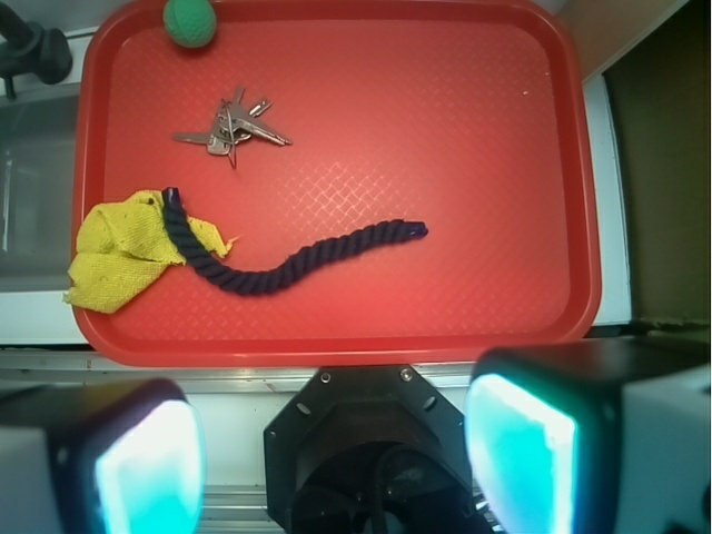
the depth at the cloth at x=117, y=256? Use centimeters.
Approximately 26.4cm.
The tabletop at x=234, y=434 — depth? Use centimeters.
It's about 28.2cm away.
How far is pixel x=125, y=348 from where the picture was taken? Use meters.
About 0.267m.
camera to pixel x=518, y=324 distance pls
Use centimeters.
About 29.0cm from the camera.
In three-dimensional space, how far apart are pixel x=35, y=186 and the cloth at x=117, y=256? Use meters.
Estimated: 0.120m.
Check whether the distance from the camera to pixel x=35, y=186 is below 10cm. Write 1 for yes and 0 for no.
0
